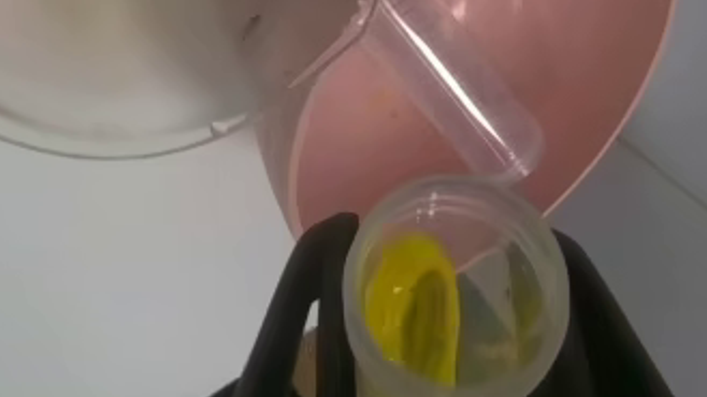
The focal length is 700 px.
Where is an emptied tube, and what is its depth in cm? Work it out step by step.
Position in the image: (452, 78)
Edges: (417, 108), (480, 56)
Size in pixels = sqrt((480 - 417)^2 + (108 - 56)^2) = 82 px
Actual size: about 3.1 cm
Depth = focal length * actual size / size in pixels = 700 * 3.1 / 82 = 26.5 cm
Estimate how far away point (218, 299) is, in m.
0.321
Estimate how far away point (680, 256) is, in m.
0.429
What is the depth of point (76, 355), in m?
0.290
